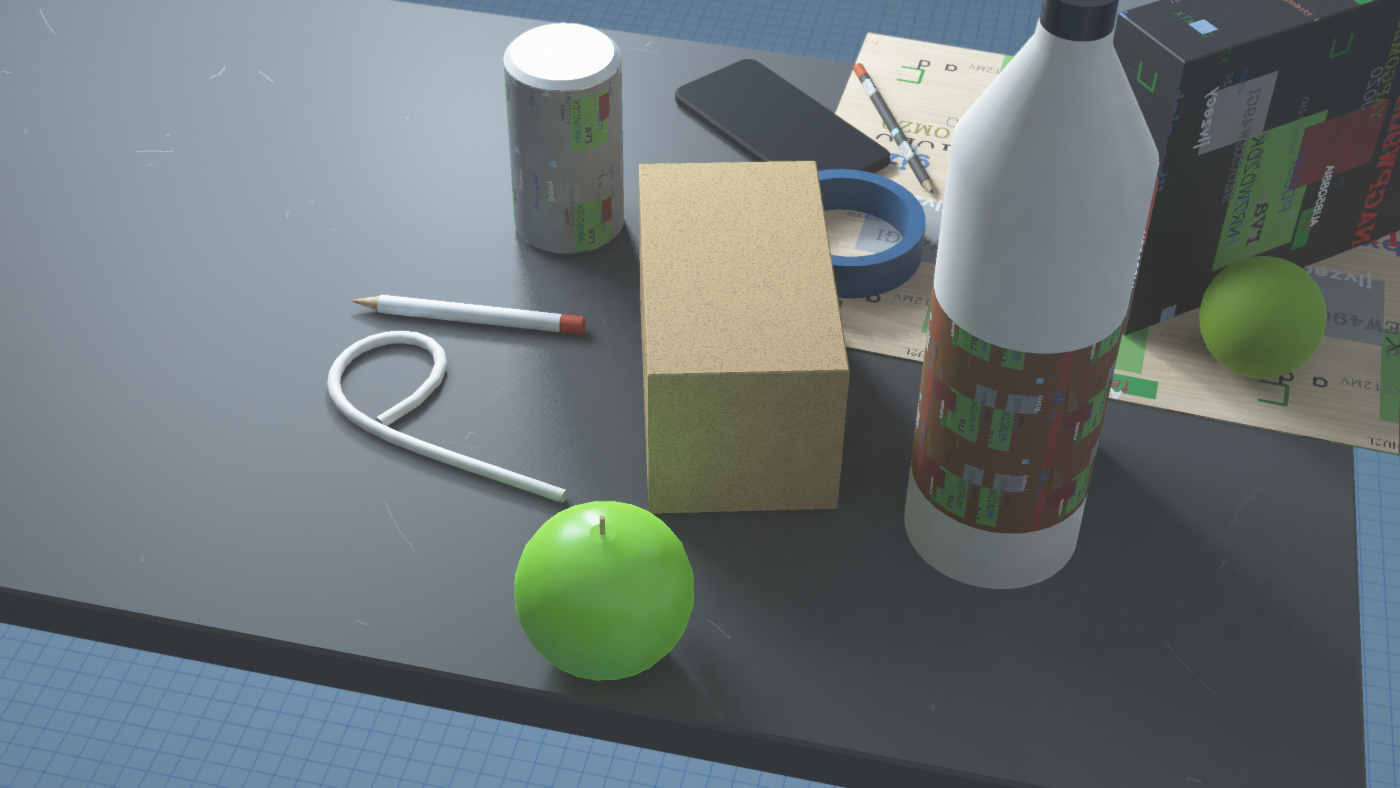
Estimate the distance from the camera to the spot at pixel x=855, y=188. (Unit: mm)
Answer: 1143
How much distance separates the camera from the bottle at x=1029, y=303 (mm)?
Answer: 809
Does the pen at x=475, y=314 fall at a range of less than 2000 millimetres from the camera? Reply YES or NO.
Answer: YES.
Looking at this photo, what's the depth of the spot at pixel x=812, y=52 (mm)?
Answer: 3024
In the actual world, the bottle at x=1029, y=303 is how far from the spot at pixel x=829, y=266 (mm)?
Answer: 172
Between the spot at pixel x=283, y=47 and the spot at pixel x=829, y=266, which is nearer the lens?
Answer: spot at pixel x=829, y=266
